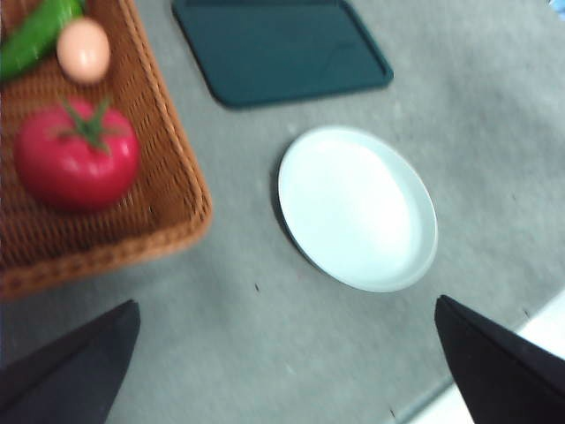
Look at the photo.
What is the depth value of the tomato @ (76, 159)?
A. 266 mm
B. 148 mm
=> A
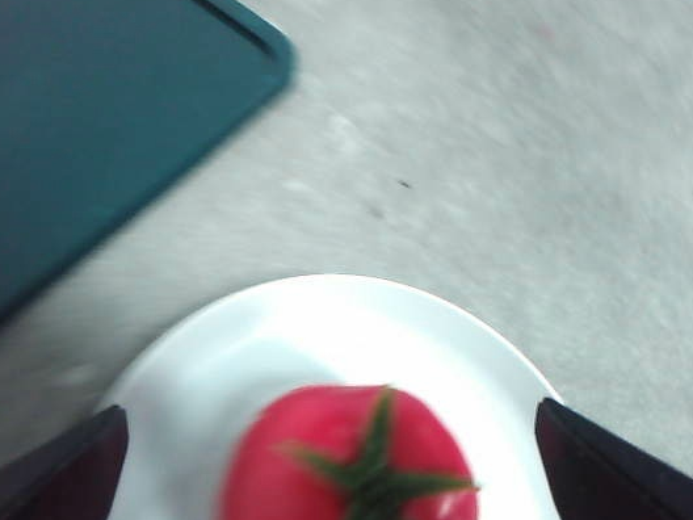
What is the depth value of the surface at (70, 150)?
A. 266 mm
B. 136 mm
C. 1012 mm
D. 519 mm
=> A
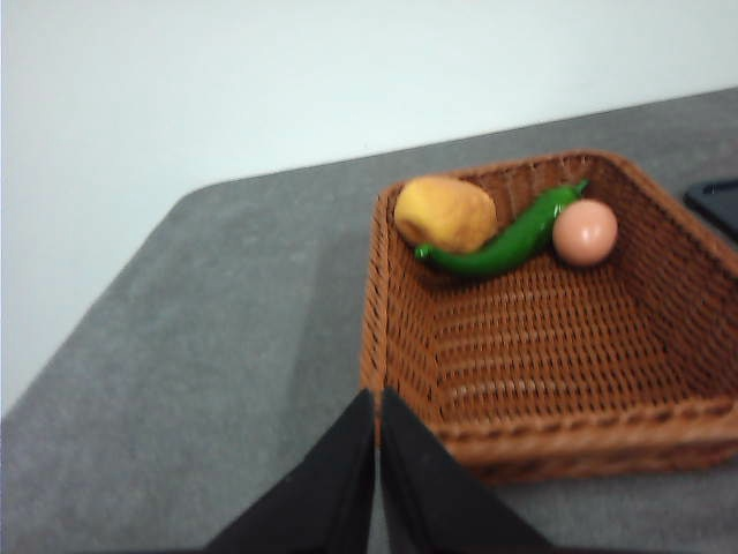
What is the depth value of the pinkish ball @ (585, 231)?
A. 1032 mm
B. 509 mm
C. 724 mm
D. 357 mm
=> D
